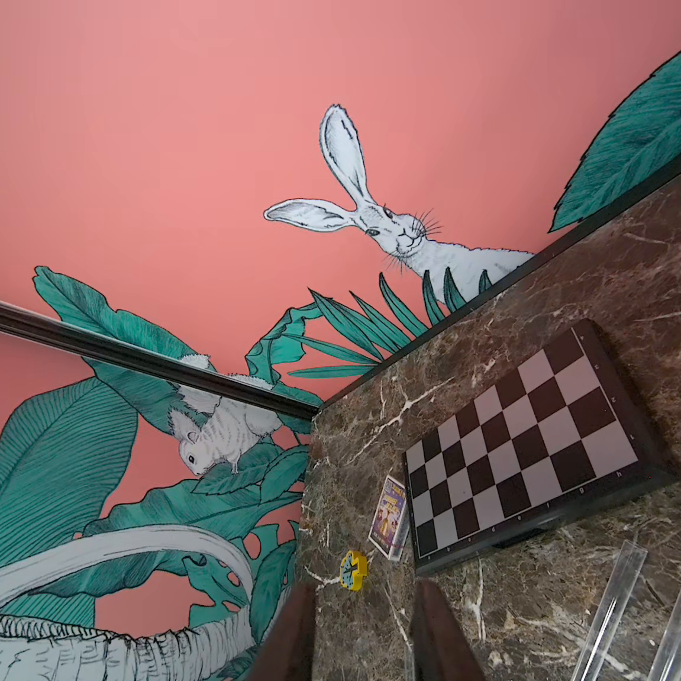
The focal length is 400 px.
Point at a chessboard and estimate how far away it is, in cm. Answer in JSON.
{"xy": [548, 449], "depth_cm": 35.9}
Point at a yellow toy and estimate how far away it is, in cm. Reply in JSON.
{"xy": [354, 565], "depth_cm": 58.5}
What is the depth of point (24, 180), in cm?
48.8
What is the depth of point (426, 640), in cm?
7.2
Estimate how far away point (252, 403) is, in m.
0.90
